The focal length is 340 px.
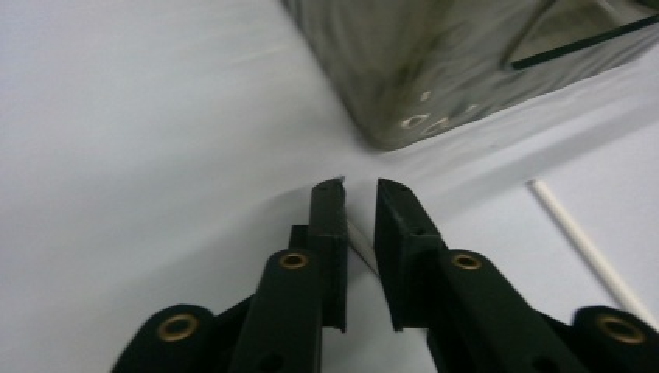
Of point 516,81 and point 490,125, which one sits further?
point 490,125

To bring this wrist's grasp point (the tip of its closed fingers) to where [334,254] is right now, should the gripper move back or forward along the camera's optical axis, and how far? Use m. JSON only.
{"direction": "back", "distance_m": 0.040}

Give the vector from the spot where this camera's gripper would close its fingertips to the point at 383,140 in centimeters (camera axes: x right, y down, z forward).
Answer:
(0.9, -2.4, 0.6)

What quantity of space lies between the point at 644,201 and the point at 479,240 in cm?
7.3

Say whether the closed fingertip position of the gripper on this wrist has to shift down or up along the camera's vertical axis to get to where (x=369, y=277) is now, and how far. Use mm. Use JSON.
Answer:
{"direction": "down", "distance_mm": 18}

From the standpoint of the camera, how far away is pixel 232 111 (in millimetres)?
132

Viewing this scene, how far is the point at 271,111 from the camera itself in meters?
0.133

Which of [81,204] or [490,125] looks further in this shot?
[490,125]

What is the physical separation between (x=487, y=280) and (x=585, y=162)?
0.107 meters

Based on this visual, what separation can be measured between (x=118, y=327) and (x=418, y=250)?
0.303ft

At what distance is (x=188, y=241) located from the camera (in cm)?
11.2

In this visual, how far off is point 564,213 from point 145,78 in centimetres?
17.2

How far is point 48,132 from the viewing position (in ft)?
0.402

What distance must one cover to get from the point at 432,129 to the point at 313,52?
0.061 m

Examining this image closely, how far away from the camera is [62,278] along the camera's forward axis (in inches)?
4.14

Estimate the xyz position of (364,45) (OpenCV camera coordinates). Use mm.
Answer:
(11, -44, 104)

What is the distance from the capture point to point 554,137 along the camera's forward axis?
14.0cm

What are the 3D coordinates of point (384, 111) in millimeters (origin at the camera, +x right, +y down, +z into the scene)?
(17, -24, 106)

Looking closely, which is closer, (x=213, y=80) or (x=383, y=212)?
(x=383, y=212)

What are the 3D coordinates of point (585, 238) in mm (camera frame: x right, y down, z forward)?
(95, 19, 124)

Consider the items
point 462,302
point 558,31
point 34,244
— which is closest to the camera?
point 462,302

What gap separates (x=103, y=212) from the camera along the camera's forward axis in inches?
4.48

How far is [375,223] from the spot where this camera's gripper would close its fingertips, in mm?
18

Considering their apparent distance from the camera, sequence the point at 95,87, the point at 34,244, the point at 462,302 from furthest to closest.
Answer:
the point at 95,87, the point at 34,244, the point at 462,302

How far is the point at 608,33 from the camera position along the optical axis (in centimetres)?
11.7

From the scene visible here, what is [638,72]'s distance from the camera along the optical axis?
15.8cm

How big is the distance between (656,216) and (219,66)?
0.183m
